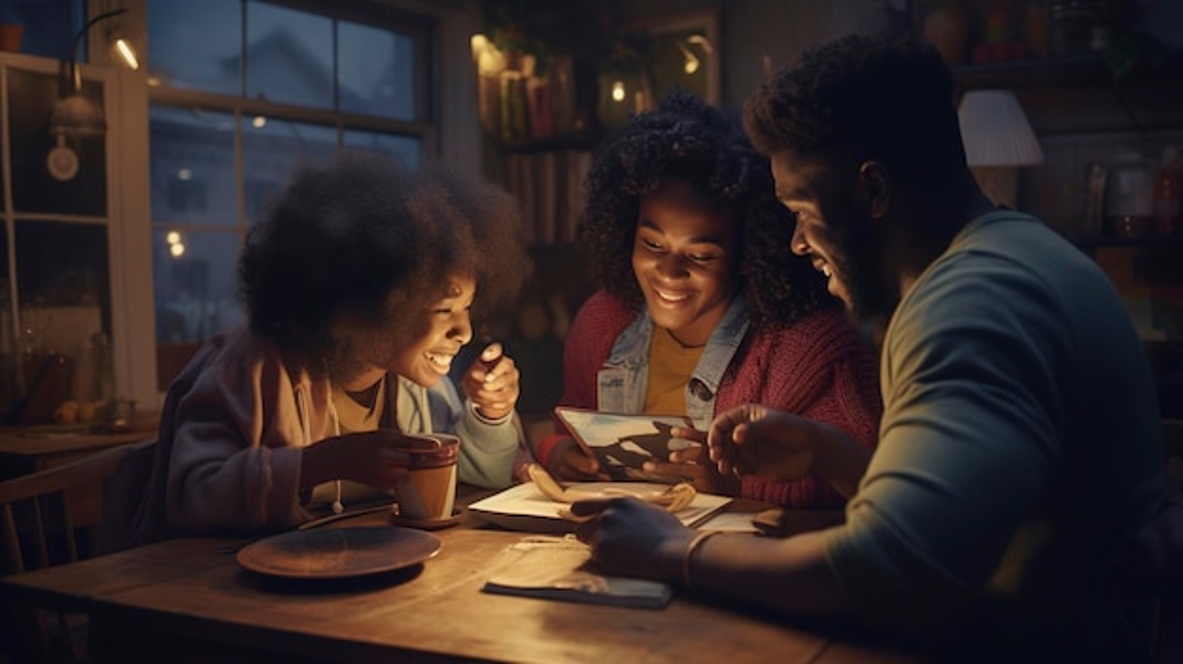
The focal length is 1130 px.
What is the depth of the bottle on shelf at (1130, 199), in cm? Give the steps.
Edges: (1131, 150), (1128, 238)
True size ≈ 28.1 cm
Size in the image = √((1131 − 1128)² + (238 − 150)²) = 88 px
Depth = focal length × true size ÷ size in the image = 1130 × 28.1 ÷ 88 = 360.8 cm
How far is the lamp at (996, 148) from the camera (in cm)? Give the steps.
Edges: (962, 97), (1016, 206)
True size ≈ 39.0 cm
Size in the image = √((1016 − 962)² + (206 − 97)²) = 122 px
Depth = focal length × true size ÷ size in the image = 1130 × 39.0 ÷ 122 = 361.2 cm
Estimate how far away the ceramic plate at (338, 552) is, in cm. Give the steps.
Edges: (235, 556), (440, 549)
True size ≈ 26.3 cm
Size in the image = √((440 − 235)² + (556 − 549)²) = 205 px
Depth = focal length × true size ÷ size in the image = 1130 × 26.3 ÷ 205 = 145.0 cm
